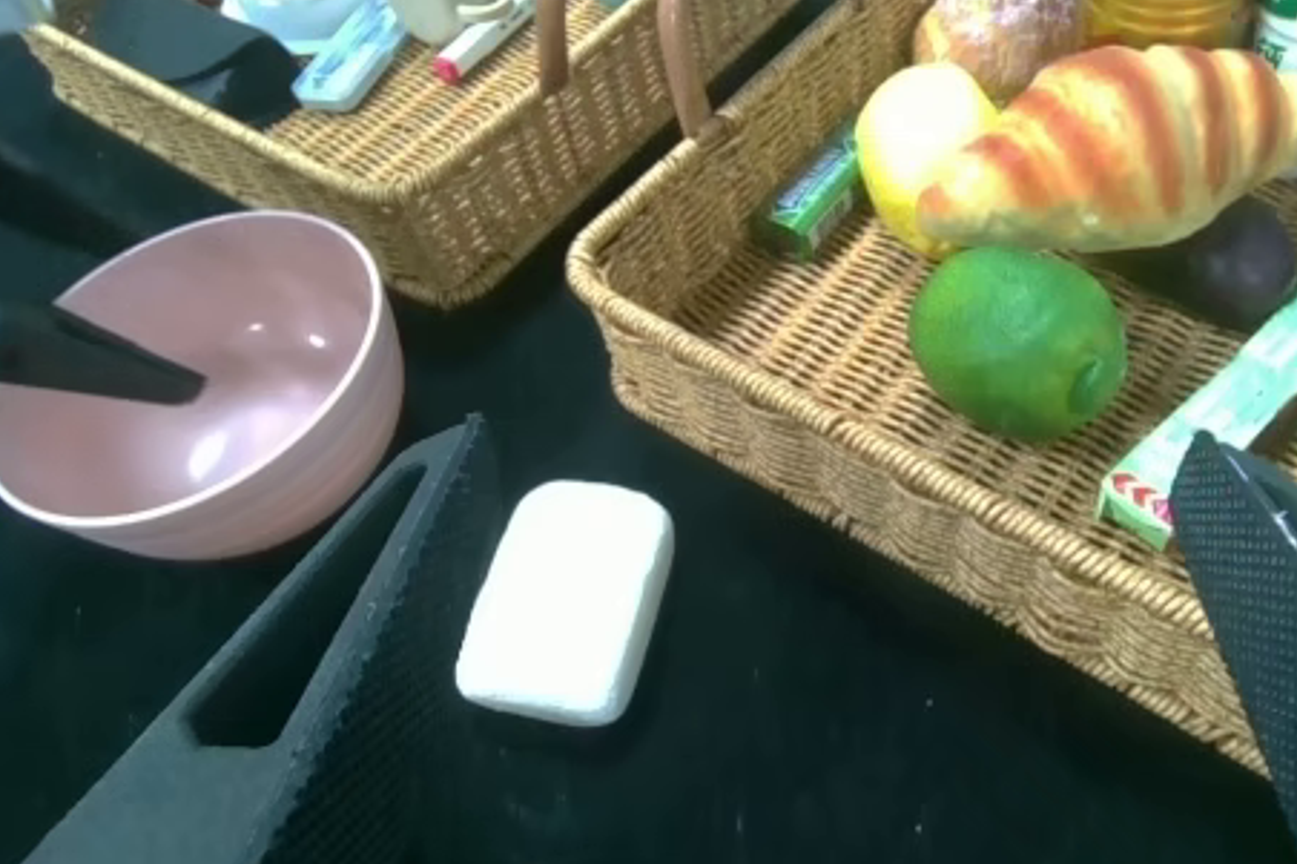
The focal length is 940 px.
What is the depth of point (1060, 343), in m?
0.30
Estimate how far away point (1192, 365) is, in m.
0.36
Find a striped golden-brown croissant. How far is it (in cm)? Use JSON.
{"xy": [1137, 136], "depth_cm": 30.4}
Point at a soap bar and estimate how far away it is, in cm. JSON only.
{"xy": [563, 609], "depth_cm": 32.1}
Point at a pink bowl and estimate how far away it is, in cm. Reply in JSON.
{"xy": [124, 466], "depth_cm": 36.7}
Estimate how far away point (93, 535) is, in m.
0.31
